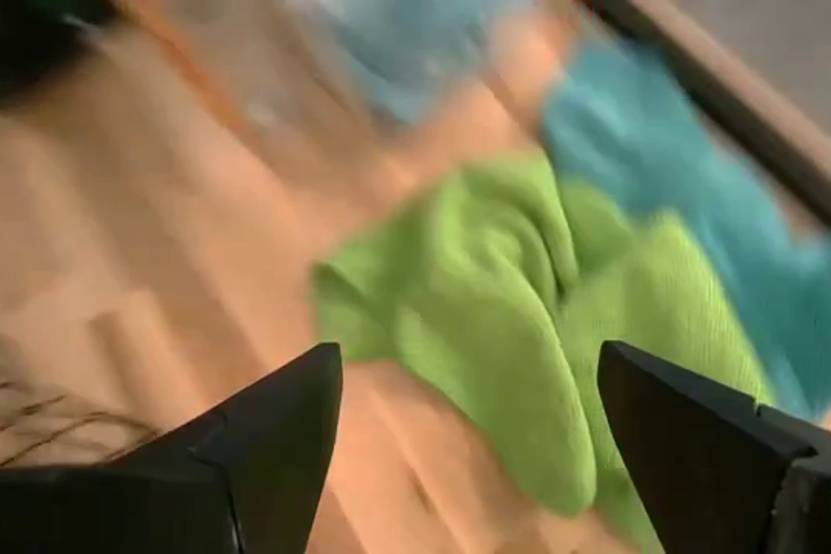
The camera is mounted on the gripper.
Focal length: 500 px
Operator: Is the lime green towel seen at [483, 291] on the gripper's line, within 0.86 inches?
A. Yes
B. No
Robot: B
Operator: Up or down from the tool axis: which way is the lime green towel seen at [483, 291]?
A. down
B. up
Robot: A
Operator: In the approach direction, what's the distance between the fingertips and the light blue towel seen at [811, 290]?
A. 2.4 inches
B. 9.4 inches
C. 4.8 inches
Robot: C
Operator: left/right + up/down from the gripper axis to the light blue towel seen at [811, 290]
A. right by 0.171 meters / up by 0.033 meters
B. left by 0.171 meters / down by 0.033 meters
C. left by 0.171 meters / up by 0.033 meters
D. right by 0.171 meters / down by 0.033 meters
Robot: D
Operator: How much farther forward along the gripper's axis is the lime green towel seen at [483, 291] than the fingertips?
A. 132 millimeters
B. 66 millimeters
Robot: A
